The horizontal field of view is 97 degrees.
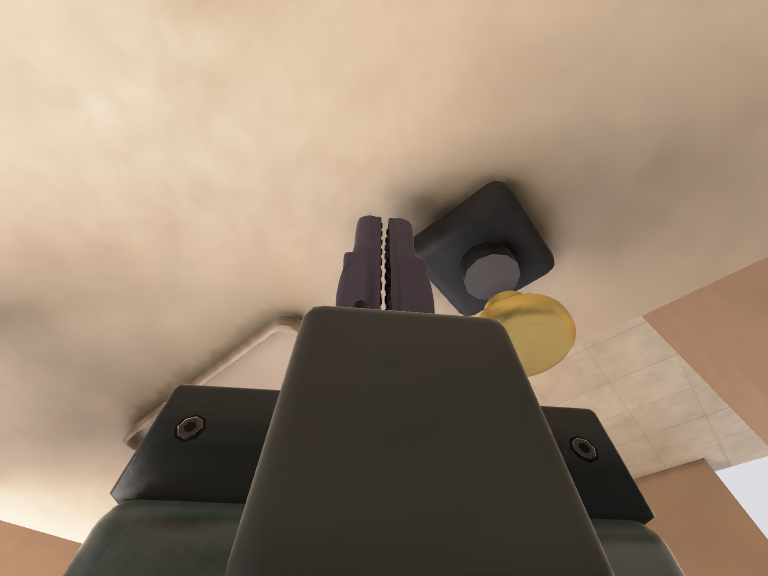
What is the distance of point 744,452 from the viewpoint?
2.020 metres

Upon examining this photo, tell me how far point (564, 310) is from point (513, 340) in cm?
2.1

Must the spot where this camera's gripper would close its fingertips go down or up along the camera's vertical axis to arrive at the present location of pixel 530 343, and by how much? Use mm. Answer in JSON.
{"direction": "down", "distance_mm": 48}

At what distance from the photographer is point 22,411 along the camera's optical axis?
291 mm

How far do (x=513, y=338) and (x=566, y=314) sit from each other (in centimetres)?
2.0

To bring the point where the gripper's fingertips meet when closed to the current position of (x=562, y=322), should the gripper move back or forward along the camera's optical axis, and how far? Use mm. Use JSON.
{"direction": "back", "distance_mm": 44}

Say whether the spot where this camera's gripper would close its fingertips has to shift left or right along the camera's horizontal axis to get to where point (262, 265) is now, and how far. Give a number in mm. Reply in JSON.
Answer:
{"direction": "left", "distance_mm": 74}

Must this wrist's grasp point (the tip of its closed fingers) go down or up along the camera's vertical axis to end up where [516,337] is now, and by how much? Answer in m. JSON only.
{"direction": "down", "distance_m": 0.046}

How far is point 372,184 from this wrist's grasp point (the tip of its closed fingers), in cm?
3.0

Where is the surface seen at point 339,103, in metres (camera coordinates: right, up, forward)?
(-0.021, 0.085, 0.157)

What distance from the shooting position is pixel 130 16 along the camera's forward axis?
0.138m

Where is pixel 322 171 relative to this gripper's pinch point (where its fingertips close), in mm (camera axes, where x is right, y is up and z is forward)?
(-31, 33, 8)

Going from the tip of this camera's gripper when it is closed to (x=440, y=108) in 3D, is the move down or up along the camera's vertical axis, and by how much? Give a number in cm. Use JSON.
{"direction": "up", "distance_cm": 5.7}

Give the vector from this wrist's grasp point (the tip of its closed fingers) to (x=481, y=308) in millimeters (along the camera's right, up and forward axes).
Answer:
(58, -39, 32)

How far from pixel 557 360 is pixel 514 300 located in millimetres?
34

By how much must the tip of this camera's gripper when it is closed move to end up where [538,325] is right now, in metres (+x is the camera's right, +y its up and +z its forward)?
(0.057, -0.041, -0.043)

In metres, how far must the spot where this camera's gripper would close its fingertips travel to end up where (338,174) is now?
0.040

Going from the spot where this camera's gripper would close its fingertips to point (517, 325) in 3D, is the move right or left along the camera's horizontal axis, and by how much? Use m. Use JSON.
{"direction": "right", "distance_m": 0.049}

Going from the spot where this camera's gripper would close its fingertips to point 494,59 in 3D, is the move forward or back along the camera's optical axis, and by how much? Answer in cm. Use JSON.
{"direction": "back", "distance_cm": 2.0}

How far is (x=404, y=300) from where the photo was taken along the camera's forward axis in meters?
0.107
